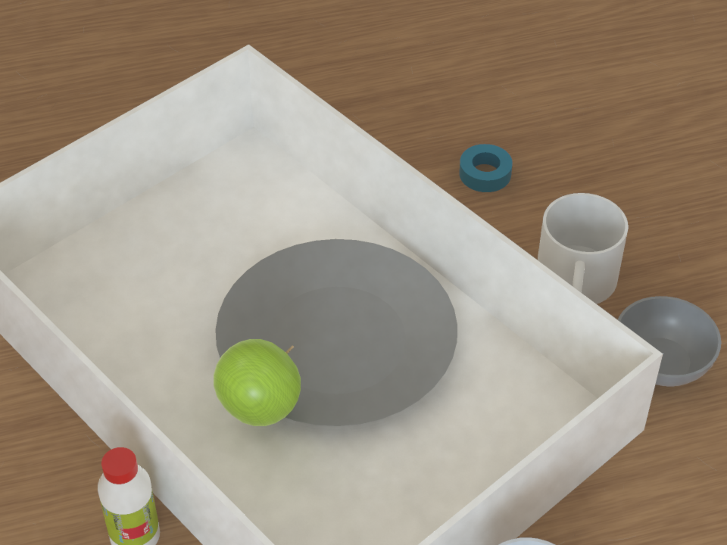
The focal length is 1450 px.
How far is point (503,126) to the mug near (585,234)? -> 0.21 meters
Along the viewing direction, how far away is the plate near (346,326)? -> 1.50 meters
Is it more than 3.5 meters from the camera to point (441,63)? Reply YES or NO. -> NO
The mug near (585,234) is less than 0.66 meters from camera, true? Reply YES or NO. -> NO
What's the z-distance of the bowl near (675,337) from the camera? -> 1.49 meters
